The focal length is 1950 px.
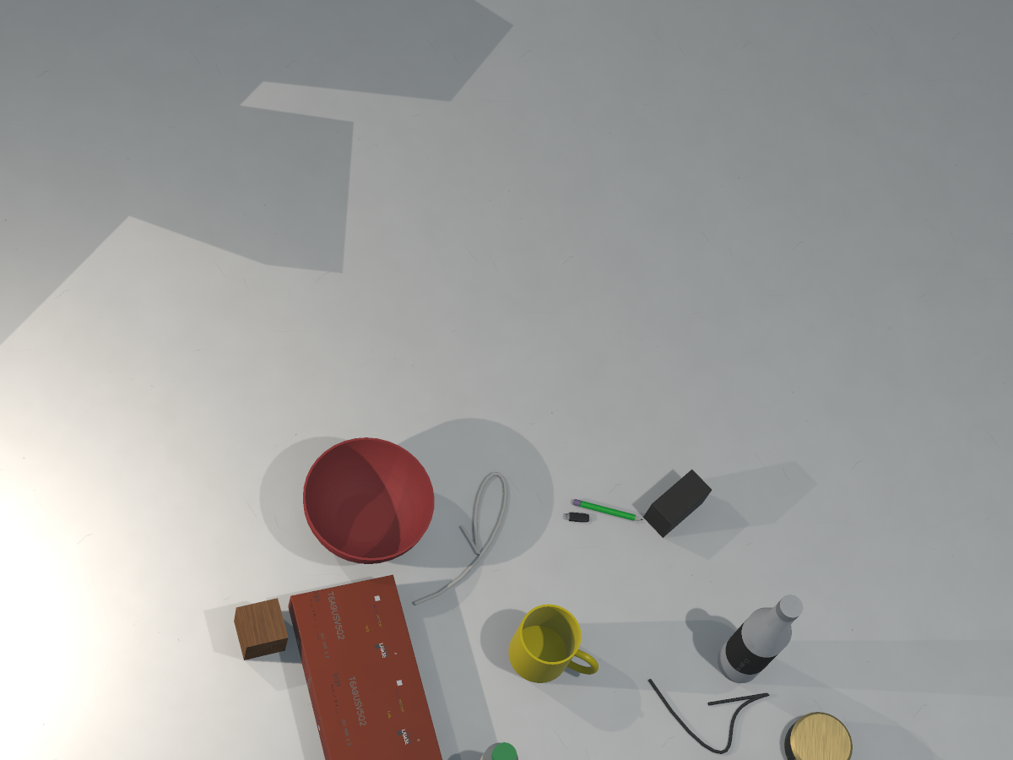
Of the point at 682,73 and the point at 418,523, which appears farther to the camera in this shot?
the point at 682,73

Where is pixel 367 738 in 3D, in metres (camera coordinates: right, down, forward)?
(-0.174, 0.449, 2.441)

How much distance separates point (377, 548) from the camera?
2591 mm

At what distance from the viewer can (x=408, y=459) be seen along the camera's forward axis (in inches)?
102.06

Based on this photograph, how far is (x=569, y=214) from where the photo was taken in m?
2.879

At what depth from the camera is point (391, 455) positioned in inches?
102.50

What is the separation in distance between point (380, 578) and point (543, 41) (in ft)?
3.072

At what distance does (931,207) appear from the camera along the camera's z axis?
300.1cm

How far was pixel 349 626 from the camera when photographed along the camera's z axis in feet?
8.203

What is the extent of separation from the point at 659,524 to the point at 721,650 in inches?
7.49

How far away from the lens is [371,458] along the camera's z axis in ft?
8.573

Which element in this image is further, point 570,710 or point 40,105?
point 40,105

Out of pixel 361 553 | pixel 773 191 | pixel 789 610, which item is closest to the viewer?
pixel 789 610

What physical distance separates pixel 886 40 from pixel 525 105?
62.2 centimetres

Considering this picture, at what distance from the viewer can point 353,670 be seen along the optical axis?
8.122 feet

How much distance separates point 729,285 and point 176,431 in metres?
0.840

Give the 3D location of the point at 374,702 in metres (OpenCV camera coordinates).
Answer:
(-0.167, 0.407, 2.463)

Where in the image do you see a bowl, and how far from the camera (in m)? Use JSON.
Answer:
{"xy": [368, 500], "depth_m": 2.623}
